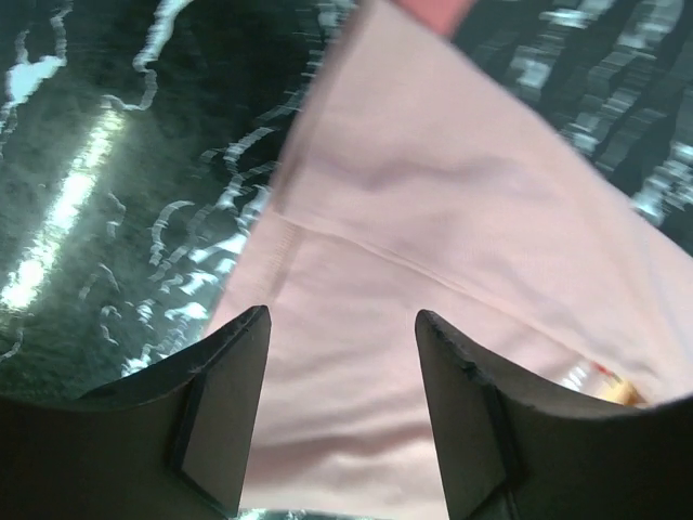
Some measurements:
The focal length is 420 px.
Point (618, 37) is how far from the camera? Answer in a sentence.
Measured from the camera, point (618, 37) is 27.5 cm away.

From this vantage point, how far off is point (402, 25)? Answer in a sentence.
The camera is separated from point (402, 25) by 22.4 cm.

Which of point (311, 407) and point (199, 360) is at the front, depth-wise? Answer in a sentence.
Of point (199, 360) and point (311, 407), the one nearer the lens is point (199, 360).

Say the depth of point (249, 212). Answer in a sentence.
The estimated depth of point (249, 212) from the camera is 23.7 cm.

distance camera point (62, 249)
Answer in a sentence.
In camera coordinates, point (62, 249) has a depth of 21.4 cm.

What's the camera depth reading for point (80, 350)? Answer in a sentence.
Seen from the camera, point (80, 350) lies at a depth of 23.3 cm.

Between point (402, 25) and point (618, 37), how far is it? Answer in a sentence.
The distance from point (618, 37) to point (402, 25) is 16.0 cm.

